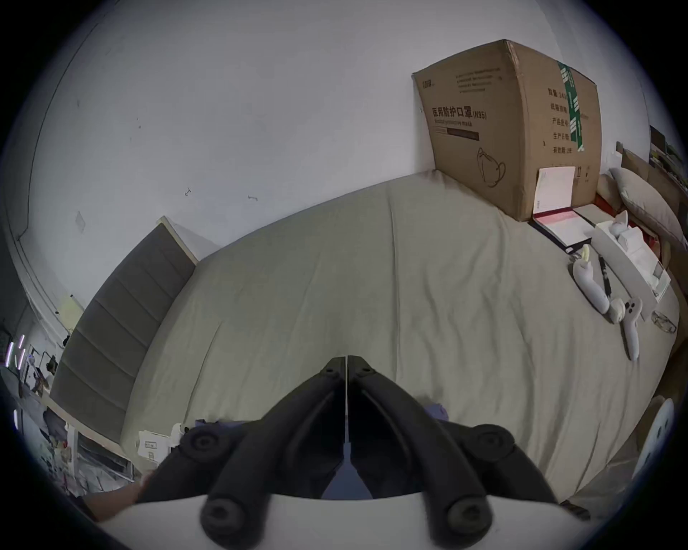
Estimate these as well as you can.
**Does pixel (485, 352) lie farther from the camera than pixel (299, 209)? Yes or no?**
No

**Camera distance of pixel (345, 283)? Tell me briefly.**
About 18.4 inches from the camera.

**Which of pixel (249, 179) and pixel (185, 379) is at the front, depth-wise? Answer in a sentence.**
Pixel (185, 379) is closer.

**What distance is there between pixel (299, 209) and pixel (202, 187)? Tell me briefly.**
Straight line: 21.5 inches.

